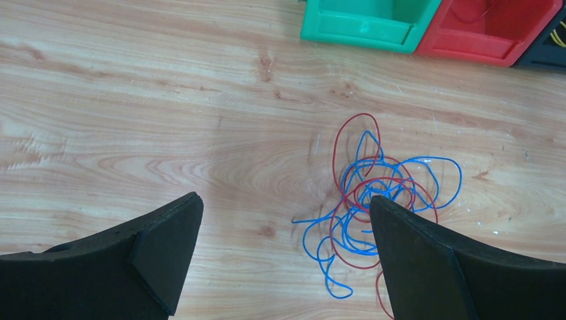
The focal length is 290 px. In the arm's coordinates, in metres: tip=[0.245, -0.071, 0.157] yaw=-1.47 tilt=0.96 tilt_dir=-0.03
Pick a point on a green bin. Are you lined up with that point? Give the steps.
Green bin: at (384, 25)
Going straight down, the gripper lands at: (262, 191)
Gap right in the image ≈ 0.109 m
Gap up in the image ≈ 0.162 m
Image right, in the arm's axes = (cos(yaw), sin(yaw)) = (cos(-1.47), sin(-1.47)) = (0.101, -0.995)
Image up, in the arm's axes = (-sin(yaw), cos(yaw)) = (0.995, 0.101)
Move = gap right × image right + gap up × image up = 0.109 × (0.101, -0.995) + 0.162 × (0.995, 0.101) = (0.172, -0.092) m
New position = tip + move = (0.245, -0.071) + (0.172, -0.092) = (0.417, -0.163) m
Distance to move = √(0.172² + (-0.092)²) = 0.195 m
Lined up (within 0.02 m)? 0.195 ≥ 0.02, so no
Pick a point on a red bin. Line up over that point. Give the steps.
Red bin: at (502, 28)
Going straight down, the gripper lands at: (262, 191)
Gap right in the image ≈ 0.262 m
Gap up in the image ≈ 0.186 m
Image right, in the arm's axes = (cos(yaw), sin(yaw)) = (cos(-1.47), sin(-1.47)) = (0.101, -0.995)
Image up, in the arm's axes = (-sin(yaw), cos(yaw)) = (0.995, 0.101)
Move = gap right × image right + gap up × image up = 0.262 × (0.101, -0.995) + 0.186 × (0.995, 0.101) = (0.212, -0.242) m
New position = tip + move = (0.245, -0.071) + (0.212, -0.242) = (0.457, -0.313) m
Distance to move = √(0.212² + (-0.242)²) = 0.322 m
Already lined up (within 0.02 m)? 0.322 ≥ 0.02, so no
